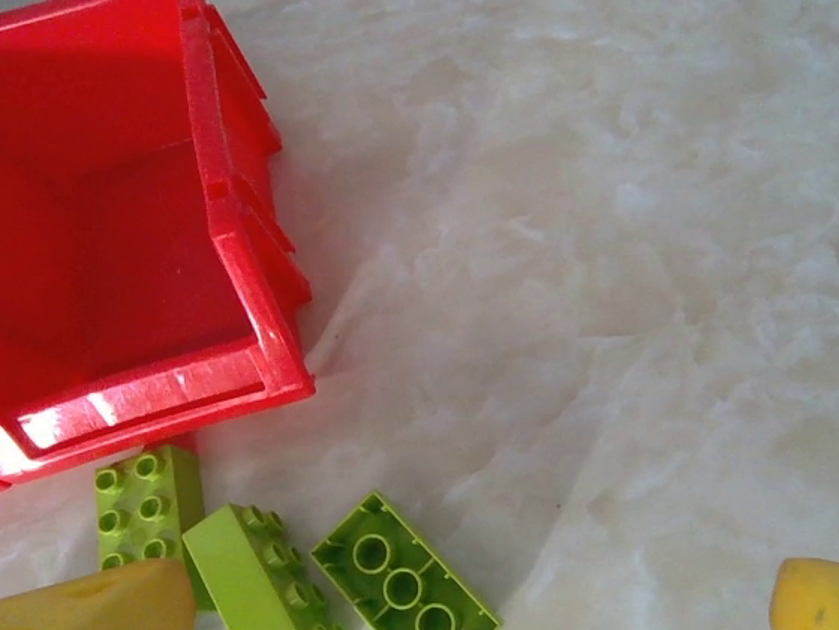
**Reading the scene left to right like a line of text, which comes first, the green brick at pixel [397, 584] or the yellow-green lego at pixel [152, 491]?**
the yellow-green lego

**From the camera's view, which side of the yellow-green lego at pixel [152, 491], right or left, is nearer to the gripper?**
right

